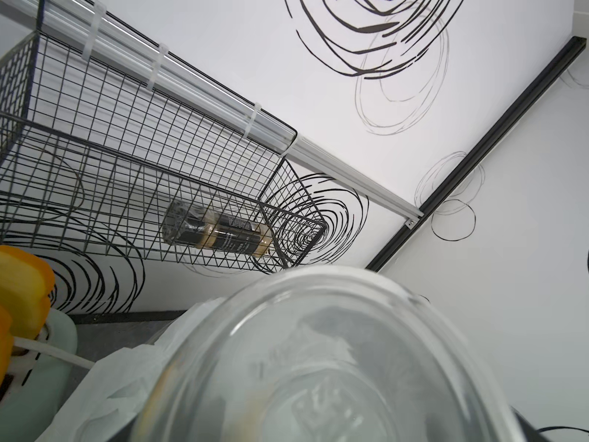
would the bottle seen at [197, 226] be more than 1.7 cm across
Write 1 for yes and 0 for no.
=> 1
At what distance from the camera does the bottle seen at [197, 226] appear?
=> Its depth is about 9.3 in.
